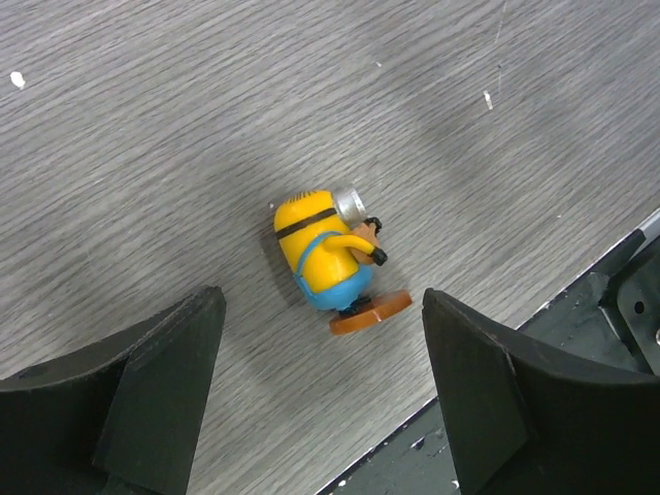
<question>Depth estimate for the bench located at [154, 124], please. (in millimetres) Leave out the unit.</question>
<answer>148</answer>
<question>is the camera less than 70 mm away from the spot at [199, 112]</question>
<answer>no</answer>
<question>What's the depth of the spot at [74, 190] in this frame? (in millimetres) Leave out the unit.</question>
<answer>141</answer>
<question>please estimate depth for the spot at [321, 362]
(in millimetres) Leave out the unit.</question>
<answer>163</answer>
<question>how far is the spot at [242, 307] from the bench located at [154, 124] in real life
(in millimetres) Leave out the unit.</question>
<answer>76</answer>
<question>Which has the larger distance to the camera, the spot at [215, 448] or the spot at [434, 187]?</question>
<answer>spot at [434, 187]</answer>
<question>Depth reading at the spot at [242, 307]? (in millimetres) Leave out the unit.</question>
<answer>155</answer>
